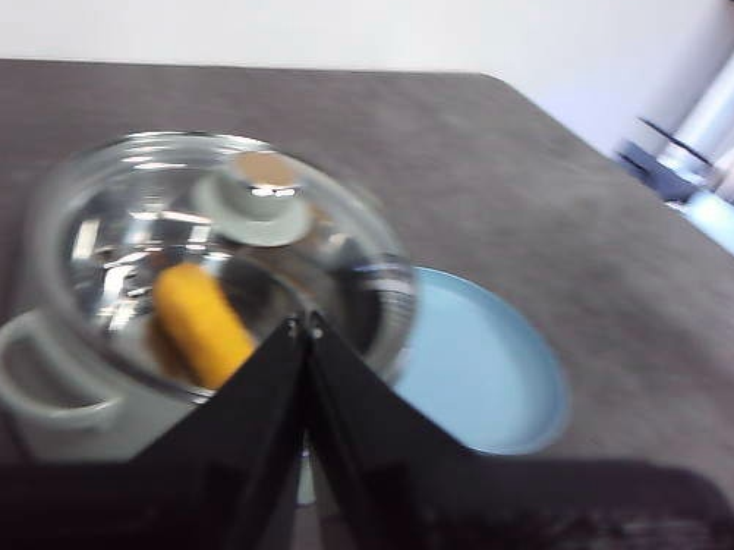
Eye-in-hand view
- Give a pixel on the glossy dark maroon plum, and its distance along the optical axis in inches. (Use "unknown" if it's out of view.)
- unknown
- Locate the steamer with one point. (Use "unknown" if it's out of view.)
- 117,242
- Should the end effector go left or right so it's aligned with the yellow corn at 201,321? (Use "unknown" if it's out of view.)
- Left.
